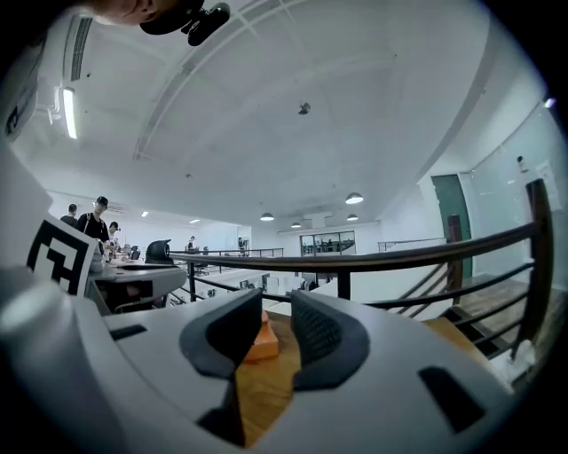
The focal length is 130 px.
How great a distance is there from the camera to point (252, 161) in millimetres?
3117

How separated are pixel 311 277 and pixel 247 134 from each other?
6.859m

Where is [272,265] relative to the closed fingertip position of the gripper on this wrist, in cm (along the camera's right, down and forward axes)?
(-3.1, 14.6, 54.4)

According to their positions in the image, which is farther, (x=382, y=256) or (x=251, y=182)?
(x=251, y=182)

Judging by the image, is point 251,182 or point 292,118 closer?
point 292,118

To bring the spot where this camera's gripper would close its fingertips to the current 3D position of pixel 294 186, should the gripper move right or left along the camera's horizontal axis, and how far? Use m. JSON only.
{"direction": "right", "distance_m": 0.485}

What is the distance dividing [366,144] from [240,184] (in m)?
3.633

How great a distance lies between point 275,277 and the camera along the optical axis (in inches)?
274.89

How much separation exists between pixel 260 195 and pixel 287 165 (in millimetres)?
1836

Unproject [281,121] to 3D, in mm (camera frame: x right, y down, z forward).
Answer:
(40, -1861, 2057)

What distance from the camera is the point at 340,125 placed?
6.751 feet

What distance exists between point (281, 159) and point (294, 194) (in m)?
1.865

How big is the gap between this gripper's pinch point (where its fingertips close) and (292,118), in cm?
270.3

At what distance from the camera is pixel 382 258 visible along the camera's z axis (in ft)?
1.381

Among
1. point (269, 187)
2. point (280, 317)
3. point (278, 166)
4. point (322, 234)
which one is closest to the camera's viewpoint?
point (280, 317)

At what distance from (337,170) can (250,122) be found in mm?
2571

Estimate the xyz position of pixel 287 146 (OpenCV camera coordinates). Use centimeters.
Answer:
(18.2, -171.7, 267.1)

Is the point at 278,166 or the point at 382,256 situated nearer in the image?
the point at 382,256

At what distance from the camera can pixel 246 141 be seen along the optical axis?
2.478 meters

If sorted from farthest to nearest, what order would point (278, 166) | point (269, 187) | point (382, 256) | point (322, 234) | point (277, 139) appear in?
point (322, 234) → point (269, 187) → point (278, 166) → point (277, 139) → point (382, 256)

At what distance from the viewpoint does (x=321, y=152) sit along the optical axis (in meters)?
2.835

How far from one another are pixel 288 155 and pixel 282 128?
31.18 inches

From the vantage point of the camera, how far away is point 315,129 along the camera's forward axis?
2199 mm

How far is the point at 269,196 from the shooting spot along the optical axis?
492.5 cm

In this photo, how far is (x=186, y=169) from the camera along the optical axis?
3029 mm

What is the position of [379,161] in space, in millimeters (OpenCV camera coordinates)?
(2616, -1675, 2850)

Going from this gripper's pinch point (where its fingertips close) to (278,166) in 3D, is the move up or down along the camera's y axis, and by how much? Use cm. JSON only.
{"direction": "up", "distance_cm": 160.0}
